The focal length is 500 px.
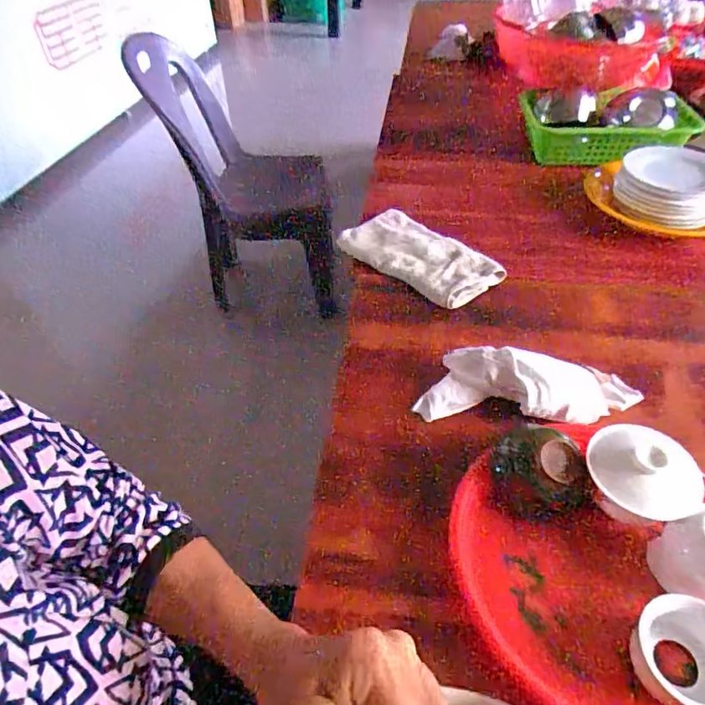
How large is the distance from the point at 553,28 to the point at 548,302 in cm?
69.9

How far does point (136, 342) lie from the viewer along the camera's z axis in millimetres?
2251

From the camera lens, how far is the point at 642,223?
0.772 meters

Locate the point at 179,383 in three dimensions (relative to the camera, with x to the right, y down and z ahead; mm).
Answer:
(-794, 140, 2309)

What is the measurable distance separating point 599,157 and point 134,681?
40.24 inches

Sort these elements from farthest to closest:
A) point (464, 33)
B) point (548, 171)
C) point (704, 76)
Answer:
point (464, 33)
point (704, 76)
point (548, 171)

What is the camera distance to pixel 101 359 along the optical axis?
2190mm

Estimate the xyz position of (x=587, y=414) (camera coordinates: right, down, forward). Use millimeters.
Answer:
(250, 65, 535)

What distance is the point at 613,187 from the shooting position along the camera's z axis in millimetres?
785

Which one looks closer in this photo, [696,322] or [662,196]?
[696,322]

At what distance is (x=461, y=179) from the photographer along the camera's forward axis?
1020mm

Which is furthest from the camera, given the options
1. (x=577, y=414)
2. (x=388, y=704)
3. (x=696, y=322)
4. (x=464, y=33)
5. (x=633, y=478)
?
(x=464, y=33)

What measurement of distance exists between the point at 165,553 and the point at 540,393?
0.374 meters

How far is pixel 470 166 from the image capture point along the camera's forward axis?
998mm

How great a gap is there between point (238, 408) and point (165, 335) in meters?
0.469

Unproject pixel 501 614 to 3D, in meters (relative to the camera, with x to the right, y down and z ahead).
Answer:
(0.121, 0.213, 0.408)

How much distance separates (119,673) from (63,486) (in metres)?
0.109

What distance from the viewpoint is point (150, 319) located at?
7.445 ft

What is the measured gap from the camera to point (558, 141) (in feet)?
3.049

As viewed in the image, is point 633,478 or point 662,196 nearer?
point 633,478

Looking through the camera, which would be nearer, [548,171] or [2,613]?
[2,613]

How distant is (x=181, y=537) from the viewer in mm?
339

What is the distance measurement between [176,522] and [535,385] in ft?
1.183
